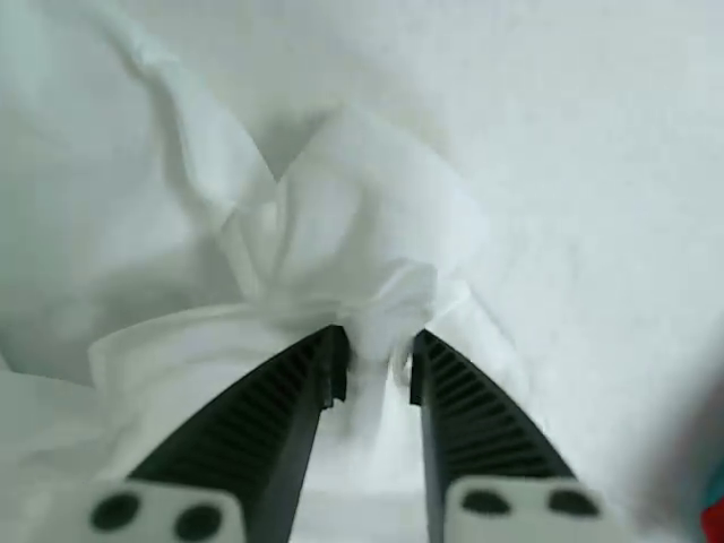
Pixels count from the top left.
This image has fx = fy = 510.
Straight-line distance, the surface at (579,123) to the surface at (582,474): 4.8 inches.
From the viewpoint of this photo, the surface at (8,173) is 6.0 inches away.
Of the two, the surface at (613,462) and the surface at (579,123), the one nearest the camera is the surface at (579,123).
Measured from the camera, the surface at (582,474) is 7.2 inches away.
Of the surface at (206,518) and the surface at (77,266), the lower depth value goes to the surface at (206,518).
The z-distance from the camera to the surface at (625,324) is 6.5 inches.
